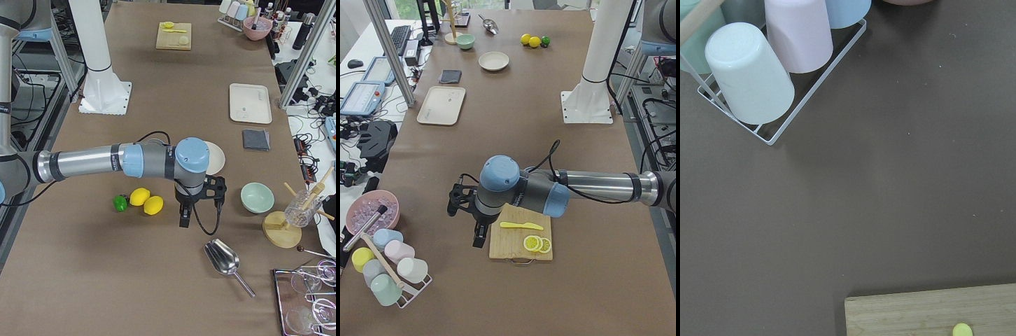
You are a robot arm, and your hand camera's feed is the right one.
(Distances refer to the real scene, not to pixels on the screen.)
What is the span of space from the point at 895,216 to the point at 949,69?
0.733ft

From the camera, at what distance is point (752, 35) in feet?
0.97

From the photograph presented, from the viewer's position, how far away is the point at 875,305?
381mm

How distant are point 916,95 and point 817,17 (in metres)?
0.19

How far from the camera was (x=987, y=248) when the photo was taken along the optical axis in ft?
1.34

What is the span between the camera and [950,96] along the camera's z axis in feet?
1.50

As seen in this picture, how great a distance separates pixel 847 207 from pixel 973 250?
0.16 metres

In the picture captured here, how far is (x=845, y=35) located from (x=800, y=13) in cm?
17.4

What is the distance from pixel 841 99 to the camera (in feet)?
1.50

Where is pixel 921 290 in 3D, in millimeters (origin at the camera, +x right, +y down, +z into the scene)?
(89, 148, 397)

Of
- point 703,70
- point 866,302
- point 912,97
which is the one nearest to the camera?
point 703,70

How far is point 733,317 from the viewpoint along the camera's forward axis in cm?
39.1

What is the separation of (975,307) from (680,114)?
0.46 m

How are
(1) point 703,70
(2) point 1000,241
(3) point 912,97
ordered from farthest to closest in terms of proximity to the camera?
(3) point 912,97, (2) point 1000,241, (1) point 703,70

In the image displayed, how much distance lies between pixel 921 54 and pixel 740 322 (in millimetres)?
432

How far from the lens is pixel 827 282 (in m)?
0.40

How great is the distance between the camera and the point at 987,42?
1.567 feet

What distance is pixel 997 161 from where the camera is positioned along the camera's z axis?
435mm

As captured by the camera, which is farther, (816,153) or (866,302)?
(816,153)

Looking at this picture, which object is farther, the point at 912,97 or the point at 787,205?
the point at 912,97

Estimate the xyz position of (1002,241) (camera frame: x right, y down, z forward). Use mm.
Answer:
(192, 91, 411)

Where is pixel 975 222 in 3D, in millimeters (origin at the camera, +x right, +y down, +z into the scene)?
(161, 69, 416)

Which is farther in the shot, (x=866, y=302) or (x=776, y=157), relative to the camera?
(x=776, y=157)
